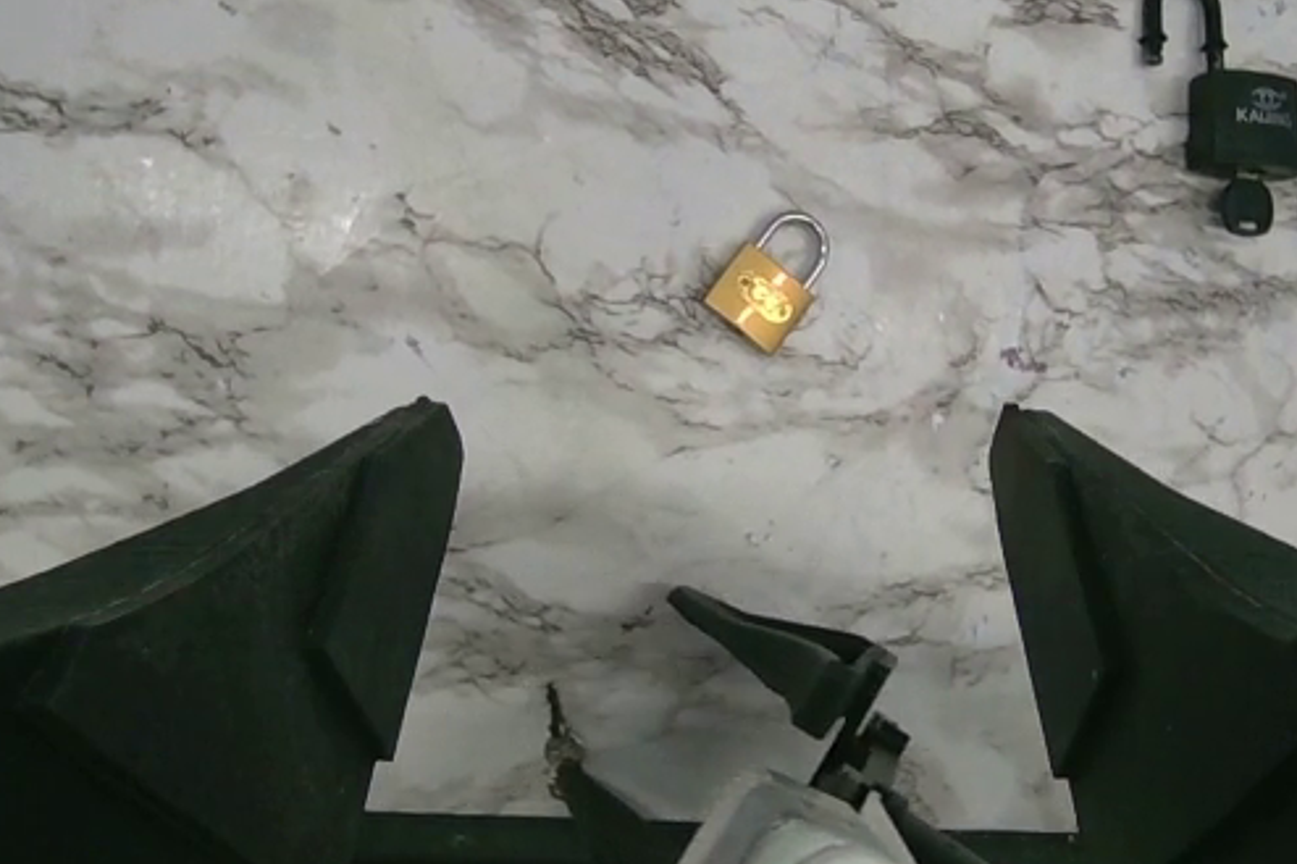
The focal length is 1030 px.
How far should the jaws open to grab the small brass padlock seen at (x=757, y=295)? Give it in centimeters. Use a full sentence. A grasp on the small brass padlock seen at (x=757, y=295) requires a jaw opening of about 3.5 cm.
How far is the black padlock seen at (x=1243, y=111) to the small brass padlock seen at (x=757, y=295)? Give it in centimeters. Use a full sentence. The estimated distance from the small brass padlock seen at (x=757, y=295) to the black padlock seen at (x=1243, y=111) is 25.7 cm.
